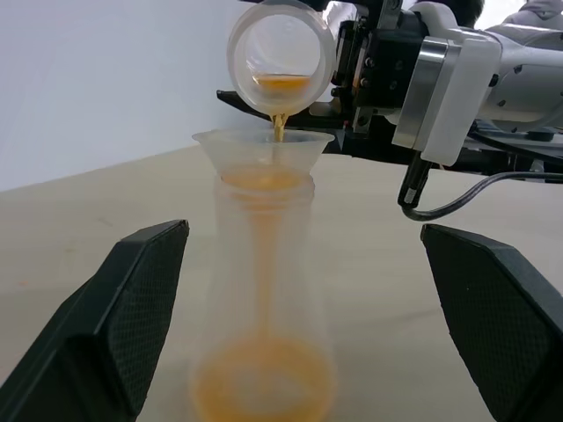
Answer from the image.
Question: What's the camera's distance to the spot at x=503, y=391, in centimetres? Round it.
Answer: 7 centimetres

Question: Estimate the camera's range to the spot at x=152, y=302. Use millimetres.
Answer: 73 millimetres

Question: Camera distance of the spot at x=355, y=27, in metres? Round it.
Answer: 0.18 metres

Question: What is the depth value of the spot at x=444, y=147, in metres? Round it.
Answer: 0.15 metres

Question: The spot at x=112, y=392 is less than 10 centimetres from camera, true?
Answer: yes

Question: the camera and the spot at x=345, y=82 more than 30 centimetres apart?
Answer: no

